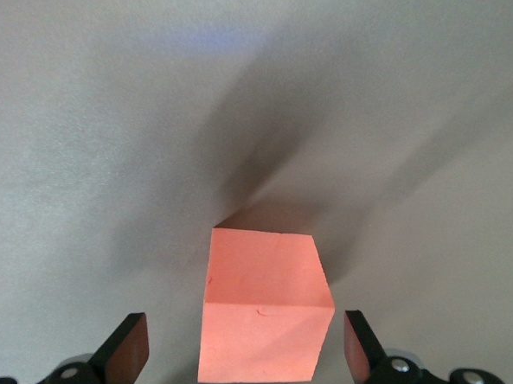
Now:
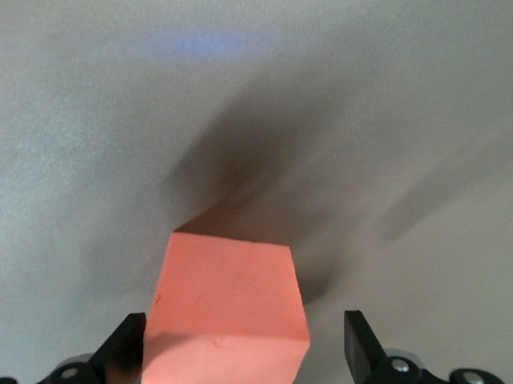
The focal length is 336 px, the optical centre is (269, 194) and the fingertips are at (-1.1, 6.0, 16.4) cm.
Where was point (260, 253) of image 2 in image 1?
[288, 241]
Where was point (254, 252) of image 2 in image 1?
[283, 240]
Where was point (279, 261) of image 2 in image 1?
[305, 247]
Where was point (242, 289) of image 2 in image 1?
[276, 269]
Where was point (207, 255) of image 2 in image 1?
[244, 245]
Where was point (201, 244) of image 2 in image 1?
[239, 236]
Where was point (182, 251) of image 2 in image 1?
[224, 243]
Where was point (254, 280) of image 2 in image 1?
[285, 262]
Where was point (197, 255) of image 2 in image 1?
[236, 245]
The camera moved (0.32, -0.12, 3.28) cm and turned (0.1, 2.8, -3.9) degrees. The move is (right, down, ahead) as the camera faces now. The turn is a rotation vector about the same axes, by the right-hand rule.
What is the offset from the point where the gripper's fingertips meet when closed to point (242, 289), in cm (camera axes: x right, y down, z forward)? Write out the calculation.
Match in image 1: (276, 269)
Lens distortion: small
Corrected for the turn = (276, 269) rotated by (-0.1, -2.8, 3.9) degrees = (254, 269)
Disparity in y = 269 − 289 = -20 px
Pixels from centre = 269 − 194 = 75 px
Depth = (focal length × move down − pixels from centre × move ahead) ÷ disparity = (336 × (-0.12) − 75 × 3.28) ÷ (-20) = (-40.32 − 246) ÷ (-20) = -286.32 ÷ (-20) = 14.3 cm
Right of the camera = (x − centre x) × depth ÷ focal length = (242 − 269) × 14.3 ÷ 336 = -1.1 cm
Down from the camera = (y − centre y) × depth ÷ focal length = (289 − 194) × 14.3 ÷ 336 = 4.0 cm
From the fingertips = (right, down, depth) − fingertips = (-1.1, 4.0, 14.3) − (-1.1, 6.0, 16.4) = (0.0, -2.0, -2.1) cm
Would the fingertips close on that exact spot? no
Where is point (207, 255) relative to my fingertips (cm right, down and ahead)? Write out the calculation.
Match in image 1: (244, 245)
Lens distortion: small
Corrected for the turn = (244, 245) rotated by (-0.1, -2.8, 3.9) degrees = (224, 243)
Disparity in x = 224 − 207 = 17 px
Pixels from centre = 224 − 269 = -45 px
Depth = (focal length × move right − pixels from centre × move ahead) ÷ disparity = (336 × 0.32 − (-45) × 3.28) ÷ 17 = (107.52 − (-147.6)) ÷ 17 = 255.12 ÷ 17 = 15.0 cm
Right of the camera = (x − centre x) × depth ÷ focal length = (207 − 269) × 15.0 ÷ 336 = -2.8 cm
Down from the camera = (y − centre y) × depth ÷ focal length = (255 − 194) × 15.0 ÷ 336 = 2.7 cm
From the fingertips = (right, down, depth) − fingertips = (-2.8, 2.7, 15.0) − (-1.1, 6.0, 16.4) = (-1.7, -3.3, -1.4) cm
Would the fingertips close on that exact spot? no
